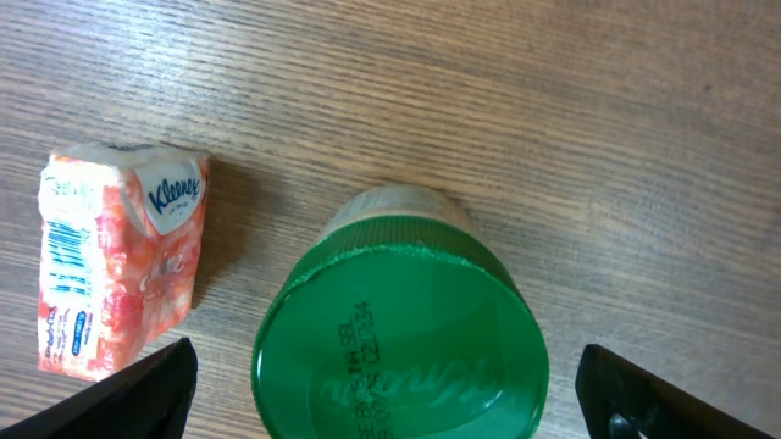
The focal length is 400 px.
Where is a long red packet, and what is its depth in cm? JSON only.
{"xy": [123, 193], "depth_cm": 11.2}
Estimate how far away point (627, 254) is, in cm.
16.3
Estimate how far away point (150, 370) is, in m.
0.077
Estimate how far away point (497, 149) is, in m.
0.156
